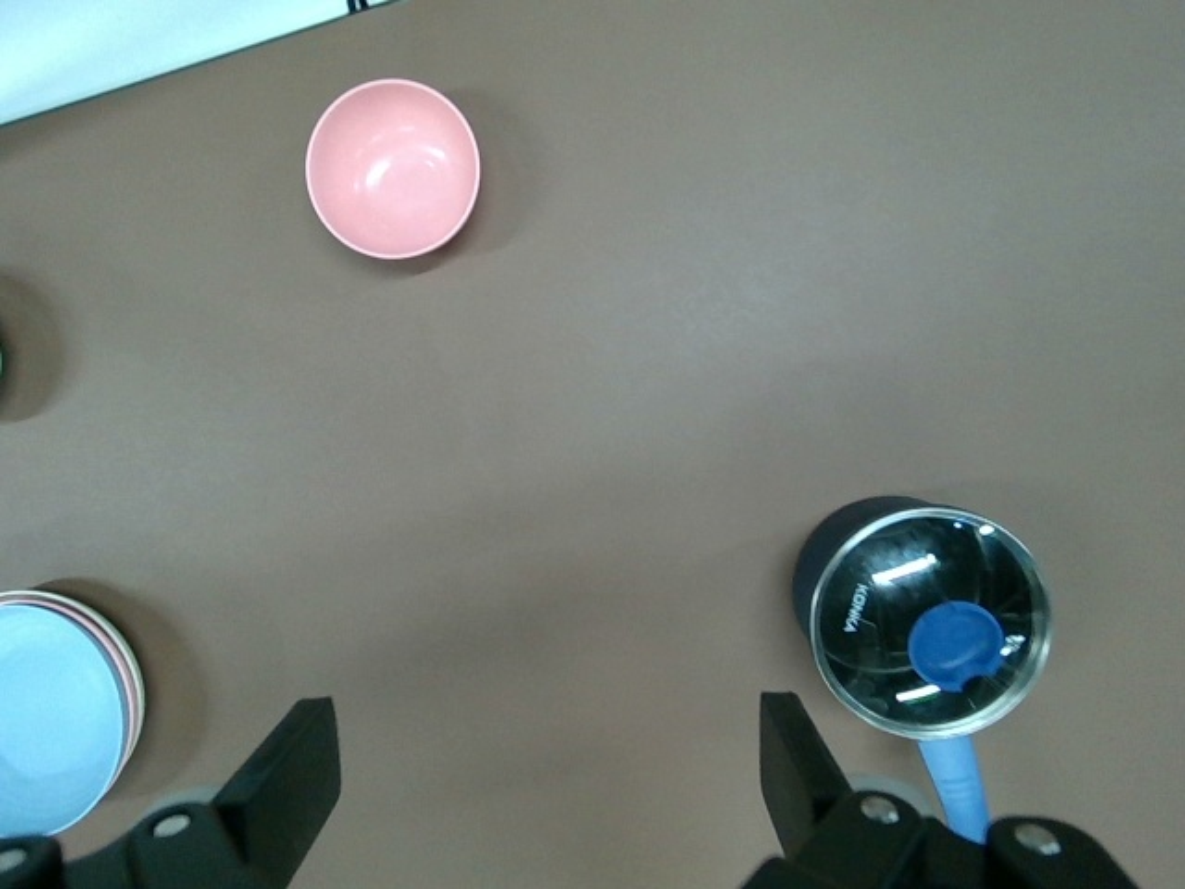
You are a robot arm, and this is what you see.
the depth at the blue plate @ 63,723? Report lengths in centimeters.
61.5 cm
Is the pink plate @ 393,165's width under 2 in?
No
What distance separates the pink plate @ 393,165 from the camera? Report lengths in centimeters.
59.1 cm
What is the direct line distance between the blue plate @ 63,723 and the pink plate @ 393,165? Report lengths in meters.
0.557 m
